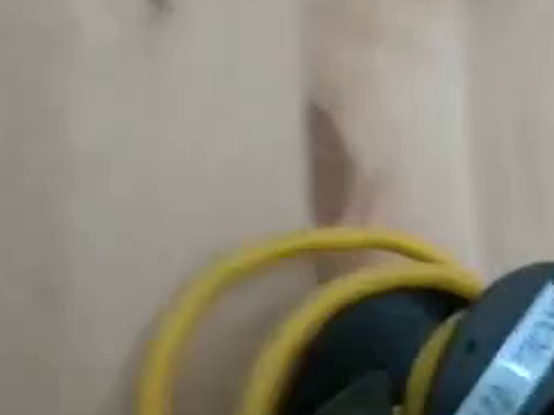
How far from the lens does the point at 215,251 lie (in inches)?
5.25

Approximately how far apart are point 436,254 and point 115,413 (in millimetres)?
64

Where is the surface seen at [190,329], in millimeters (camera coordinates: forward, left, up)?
(125, 14, -20)

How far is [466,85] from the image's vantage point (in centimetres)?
17.2

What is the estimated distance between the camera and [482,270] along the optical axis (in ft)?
0.530

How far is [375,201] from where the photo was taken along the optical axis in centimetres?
15.2

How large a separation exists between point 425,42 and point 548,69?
0.042m

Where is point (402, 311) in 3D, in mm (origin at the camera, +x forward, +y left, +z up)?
(129, -22, -18)

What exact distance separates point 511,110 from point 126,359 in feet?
0.360

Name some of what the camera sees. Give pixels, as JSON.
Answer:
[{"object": "yellow cord", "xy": [160, 359]}]

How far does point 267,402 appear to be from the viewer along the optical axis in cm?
11.0

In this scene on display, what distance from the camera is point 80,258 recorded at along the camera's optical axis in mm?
123

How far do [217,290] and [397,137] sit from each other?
5.4 cm

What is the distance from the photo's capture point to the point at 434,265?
13.3cm

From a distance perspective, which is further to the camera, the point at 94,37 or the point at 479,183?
the point at 479,183

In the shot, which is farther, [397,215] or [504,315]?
[397,215]

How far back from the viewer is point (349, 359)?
122mm

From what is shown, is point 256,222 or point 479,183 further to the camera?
point 479,183
